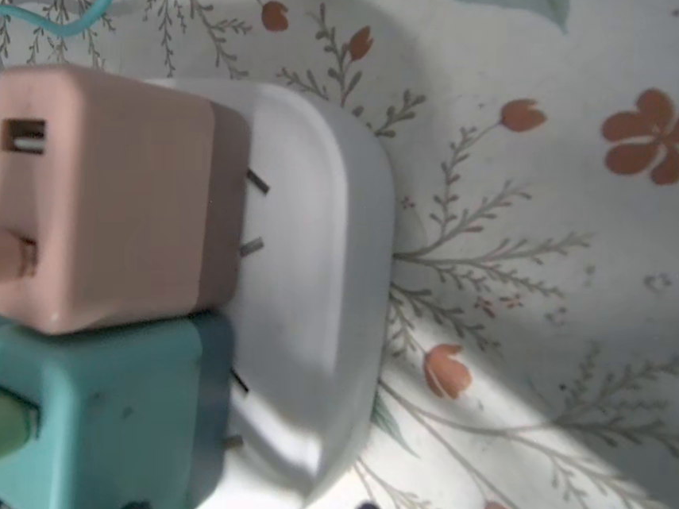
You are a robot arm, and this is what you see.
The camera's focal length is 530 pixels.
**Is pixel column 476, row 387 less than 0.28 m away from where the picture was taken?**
Yep

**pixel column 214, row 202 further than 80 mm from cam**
Yep

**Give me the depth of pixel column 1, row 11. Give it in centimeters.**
19.8 cm

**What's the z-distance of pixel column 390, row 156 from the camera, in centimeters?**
13.3 cm

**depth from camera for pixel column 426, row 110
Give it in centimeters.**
12.9 cm

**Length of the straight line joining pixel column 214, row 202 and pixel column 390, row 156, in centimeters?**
4.9 cm

